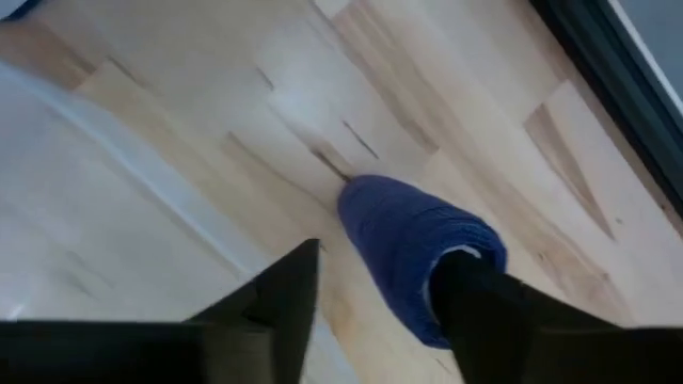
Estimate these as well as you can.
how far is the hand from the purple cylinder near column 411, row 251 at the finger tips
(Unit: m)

It's 0.019 meters.

